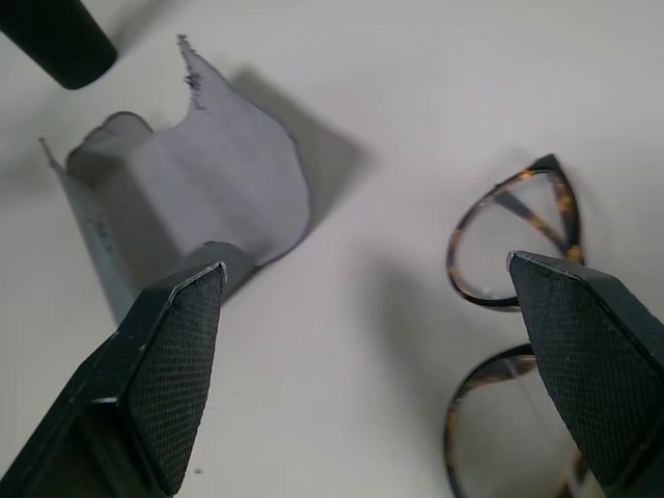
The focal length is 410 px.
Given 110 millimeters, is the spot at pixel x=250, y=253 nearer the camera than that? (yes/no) No.
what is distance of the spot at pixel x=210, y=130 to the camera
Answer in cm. From the lens, the spot at pixel x=210, y=130 is about 25.8 centimeters away.
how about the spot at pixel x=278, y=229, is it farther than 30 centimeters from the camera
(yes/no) No.
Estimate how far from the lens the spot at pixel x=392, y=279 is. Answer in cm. The depth of the spot at pixel x=392, y=279 is 16.7 centimeters.
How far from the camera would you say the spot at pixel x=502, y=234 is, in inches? The spot at pixel x=502, y=234 lies at roughly 6.3 inches from the camera.
